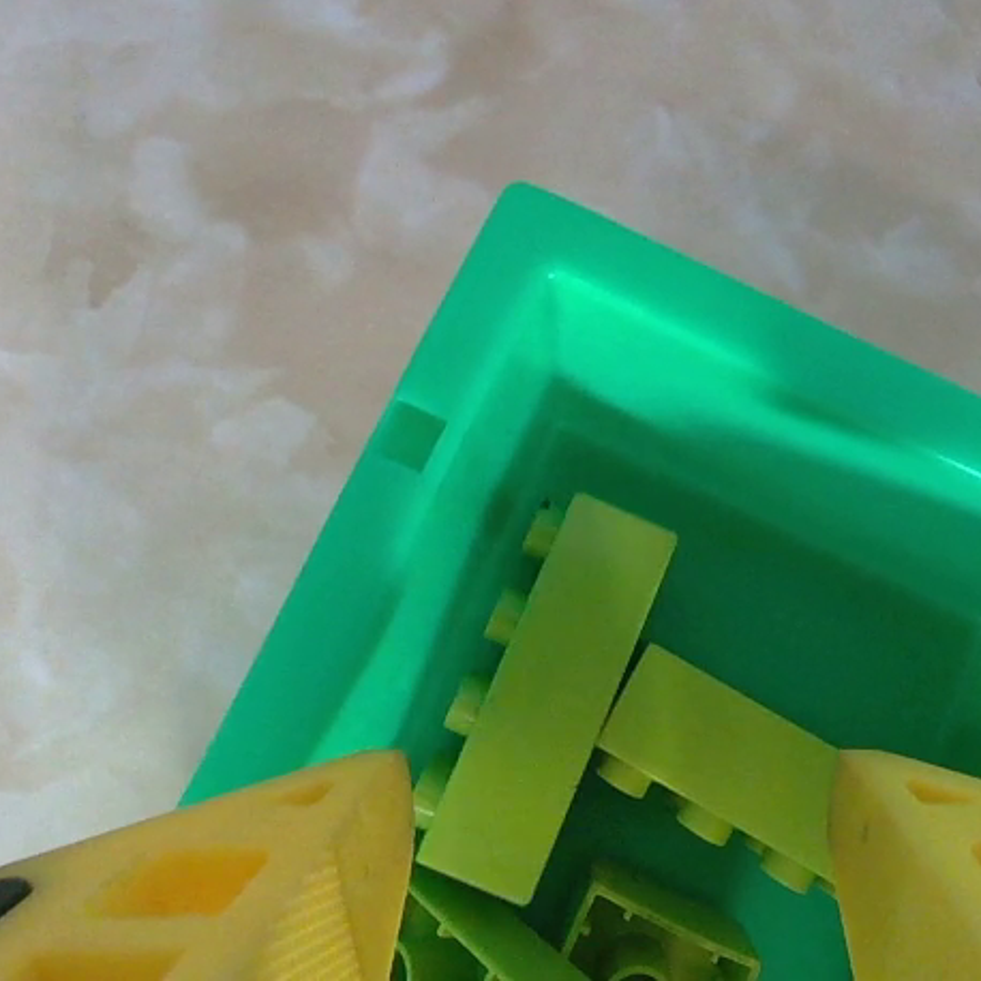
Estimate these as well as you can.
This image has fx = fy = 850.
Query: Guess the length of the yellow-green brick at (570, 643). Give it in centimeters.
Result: ~6.4 cm
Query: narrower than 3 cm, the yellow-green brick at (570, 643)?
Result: yes
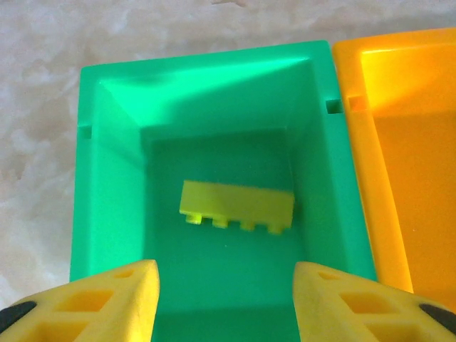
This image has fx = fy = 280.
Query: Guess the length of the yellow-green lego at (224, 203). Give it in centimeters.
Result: ~6.3 cm
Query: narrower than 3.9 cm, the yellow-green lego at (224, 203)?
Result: yes
